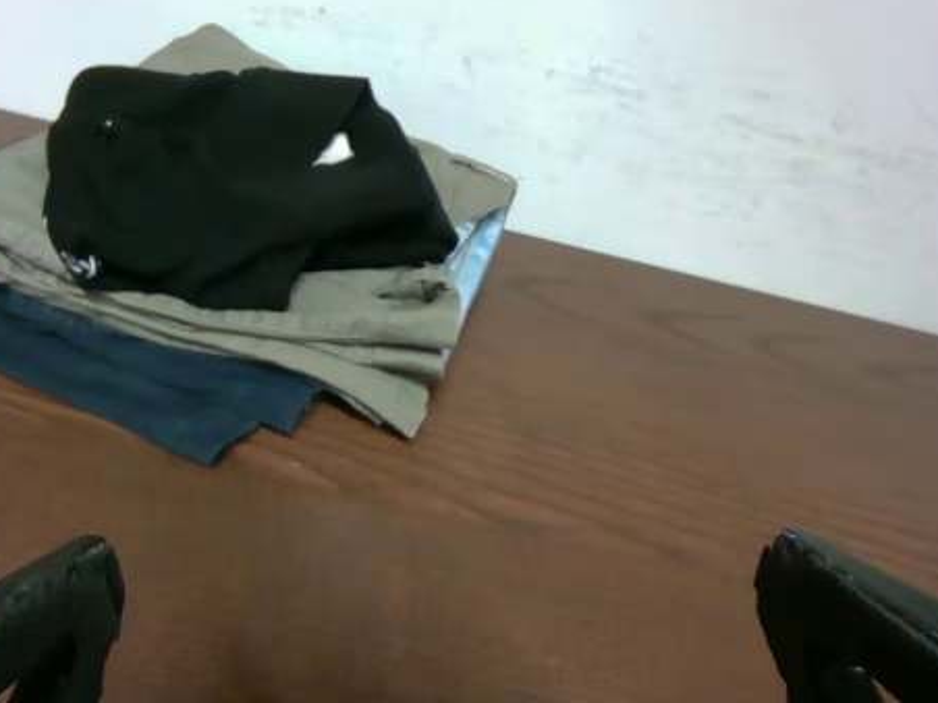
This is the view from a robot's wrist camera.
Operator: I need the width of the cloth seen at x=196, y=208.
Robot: approximately 19.8 cm
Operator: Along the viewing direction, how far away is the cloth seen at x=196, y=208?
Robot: approximately 33.0 cm
